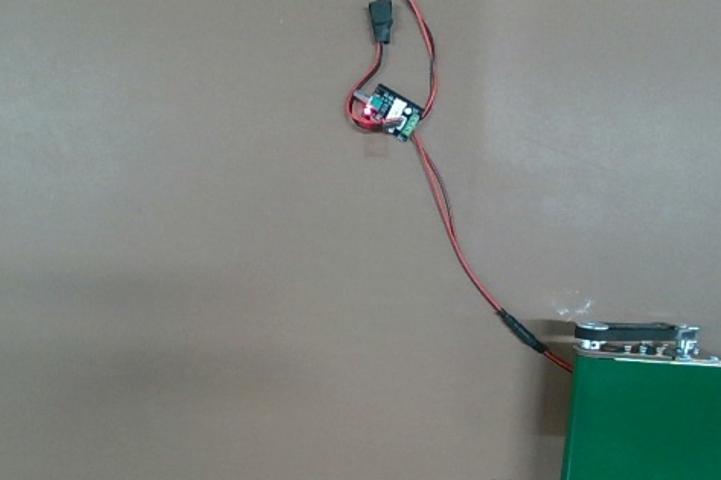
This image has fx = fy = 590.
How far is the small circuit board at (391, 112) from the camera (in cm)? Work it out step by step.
True size ≈ 4.9 cm
Endpoints: (369, 99), (415, 126)
Apparent size = sqrt((415 - 369)^2 + (126 - 99)^2) = 53 px
Depth = focal length * true size / apparent size = 590 * 4.9 / 53 = 54.5 cm
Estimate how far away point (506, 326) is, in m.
0.58
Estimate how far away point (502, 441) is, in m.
0.59
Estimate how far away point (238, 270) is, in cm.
57.6
